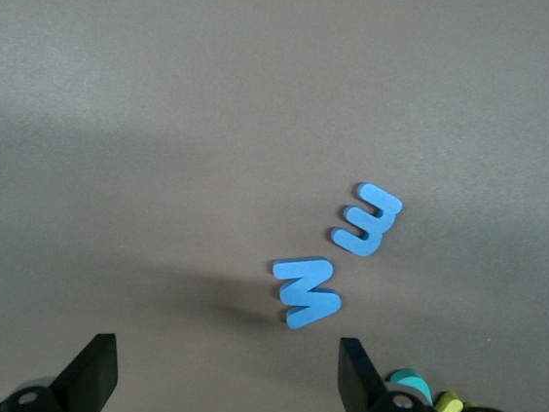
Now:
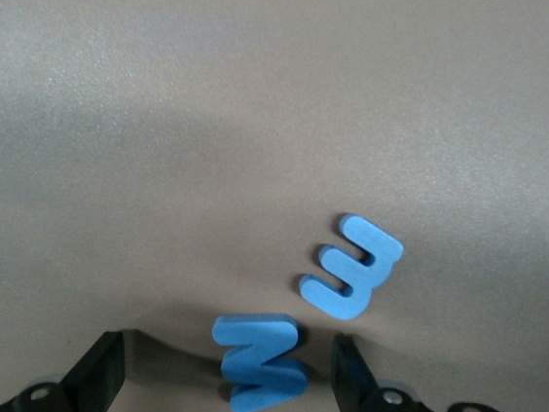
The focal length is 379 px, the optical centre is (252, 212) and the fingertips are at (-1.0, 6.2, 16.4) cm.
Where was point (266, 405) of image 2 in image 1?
[312, 319]
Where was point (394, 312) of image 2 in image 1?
[398, 249]
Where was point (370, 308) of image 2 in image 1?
[381, 247]
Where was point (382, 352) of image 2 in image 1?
[391, 278]
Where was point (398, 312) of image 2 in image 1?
[401, 250]
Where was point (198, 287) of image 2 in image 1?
[251, 242]
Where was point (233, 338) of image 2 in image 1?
[288, 273]
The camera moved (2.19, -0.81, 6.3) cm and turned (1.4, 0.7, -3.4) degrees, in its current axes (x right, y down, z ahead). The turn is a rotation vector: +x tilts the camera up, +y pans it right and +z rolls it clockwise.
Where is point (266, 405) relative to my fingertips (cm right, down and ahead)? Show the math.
Same point in image 1: (312, 319)
Lens distortion: small
With the camera's turn undone = (312, 319) rotated by (-1.4, -0.7, 3.4) degrees = (301, 332)
Parallax in y = 332 − 405 = -73 px
Pixels from centre = 332 − 212 = 120 px
Depth = (focal length × move down − pixels from centre × move ahead) ÷ parallax = (379 × (-0.81) − 120 × 6.3) ÷ (-73) = (-306.99 − 756) ÷ (-73) = -1062.99 ÷ (-73) = 14.6 cm
Right of the camera = (x − centre x) × depth ÷ focal length = (266 − 252) × 14.6 ÷ 379 = 0.5 cm
Down from the camera = (y − centre y) × depth ÷ focal length = (405 − 212) × 14.6 ÷ 379 = 7.4 cm
From the fingertips = (right, down, depth) − fingertips = (0.5, 7.4, 14.6) − (-1.0, 6.2, 16.4) = (1.5, 1.2, -1.8) cm
Between the fingers? maybe
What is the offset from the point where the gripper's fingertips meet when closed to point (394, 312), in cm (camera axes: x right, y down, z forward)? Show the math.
Same point in image 1: (398, 249)
Lens distortion: small
With the camera's turn undone = (398, 249) rotated by (-1.4, -0.7, 3.4) degrees = (390, 267)
Parallax in y = 267 − 312 = -45 px
Pixels from centre = 267 − 212 = 55 px
Depth = (focal length × move down − pixels from centre × move ahead) ÷ parallax = (379 × (-0.81) − 55 × 6.3) ÷ (-45) = (-306.99 − 346.5) ÷ (-45) = -653.49 ÷ (-45) = 14.5 cm
Right of the camera = (x − centre x) × depth ÷ focal length = (394 − 252) × 14.5 ÷ 379 = 5.4 cm
Down from the camera = (y − centre y) × depth ÷ focal length = (312 − 212) × 14.5 ÷ 379 = 3.8 cm
From the fingertips = (right, down, depth) − fingertips = (5.4, 3.8, 14.5) − (-1.0, 6.2, 16.4) = (6.4, -2.4, -1.9) cm
Between the fingers? no
